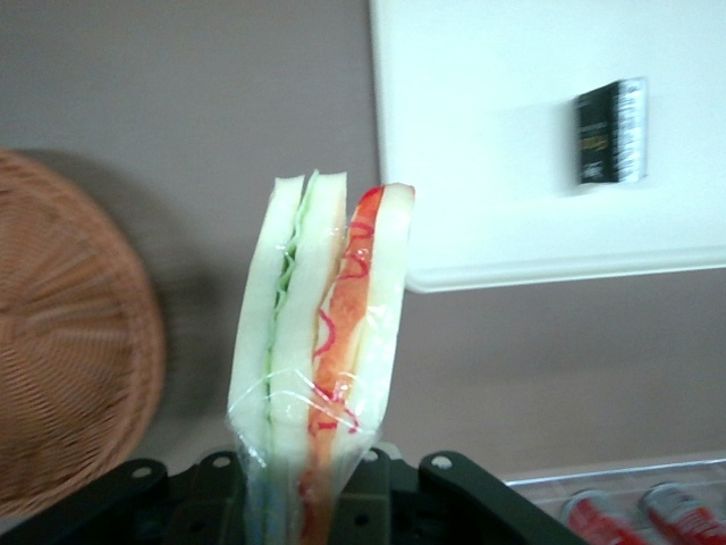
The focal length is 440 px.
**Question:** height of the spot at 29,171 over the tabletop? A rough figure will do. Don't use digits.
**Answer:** fifty-one millimetres

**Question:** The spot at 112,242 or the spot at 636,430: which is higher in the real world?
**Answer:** the spot at 112,242

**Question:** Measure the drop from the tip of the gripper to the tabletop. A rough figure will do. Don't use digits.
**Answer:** two hundred twenty-eight millimetres

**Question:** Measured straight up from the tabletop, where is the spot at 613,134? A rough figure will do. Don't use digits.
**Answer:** sixty millimetres

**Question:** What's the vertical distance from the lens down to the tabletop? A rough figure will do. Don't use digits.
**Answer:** three hundred eighty millimetres

